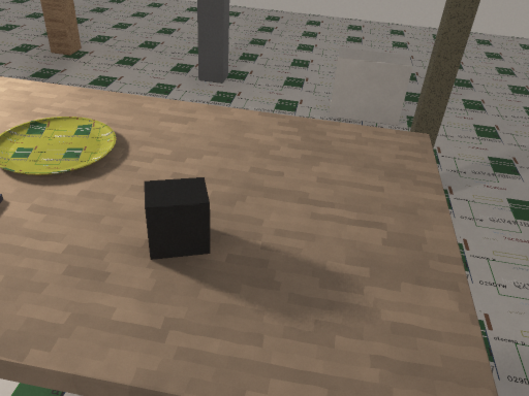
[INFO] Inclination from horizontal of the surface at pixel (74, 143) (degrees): 0
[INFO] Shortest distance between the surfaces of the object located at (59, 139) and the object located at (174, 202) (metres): 0.162
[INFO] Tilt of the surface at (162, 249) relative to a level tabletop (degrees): 90
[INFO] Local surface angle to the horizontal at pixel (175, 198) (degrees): 0
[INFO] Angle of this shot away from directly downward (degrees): 55
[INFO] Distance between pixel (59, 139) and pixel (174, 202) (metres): 0.332
